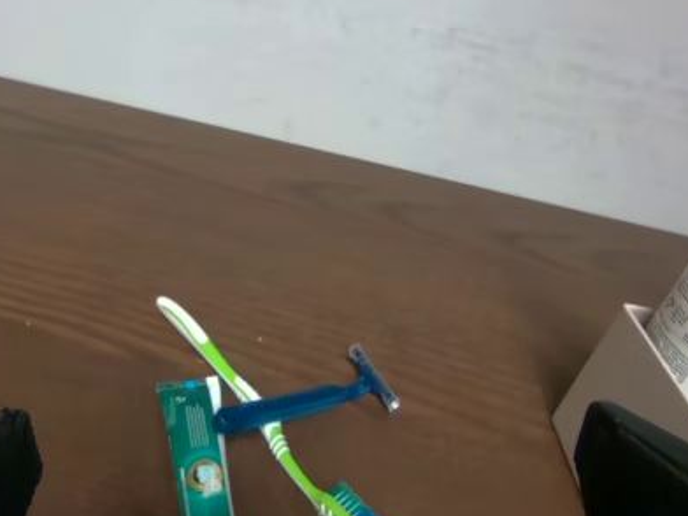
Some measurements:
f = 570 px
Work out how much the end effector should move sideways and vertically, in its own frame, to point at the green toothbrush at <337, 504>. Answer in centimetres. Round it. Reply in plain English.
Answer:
To line the gripper up with the green toothbrush at <337, 504> in its own frame, it should move 2 centimetres right and 15 centimetres down.
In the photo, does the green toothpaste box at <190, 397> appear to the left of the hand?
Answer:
yep
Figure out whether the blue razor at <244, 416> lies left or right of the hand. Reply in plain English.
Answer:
Relative to my fingers, the blue razor at <244, 416> is on my left.
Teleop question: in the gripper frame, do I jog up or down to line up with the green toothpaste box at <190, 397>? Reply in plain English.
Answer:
In the gripper's frame, the vertical direction toward the green toothpaste box at <190, 397> is down.
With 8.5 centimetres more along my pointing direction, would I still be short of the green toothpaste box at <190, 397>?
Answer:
yep
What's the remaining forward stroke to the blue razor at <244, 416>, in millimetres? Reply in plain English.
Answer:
Depth-wise, along the approach, the blue razor at <244, 416> lies in front of the fingers by 145 millimetres.
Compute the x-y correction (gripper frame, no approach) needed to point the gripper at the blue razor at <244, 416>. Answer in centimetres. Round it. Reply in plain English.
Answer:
To line the gripper up with the blue razor at <244, 416> in its own frame, it should move 2 centimetres left and 14 centimetres down.
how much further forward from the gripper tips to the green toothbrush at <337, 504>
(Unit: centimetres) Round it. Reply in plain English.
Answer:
The green toothbrush at <337, 504> lies ahead of the gripper tips, along the gripper axis, by 11 centimetres.
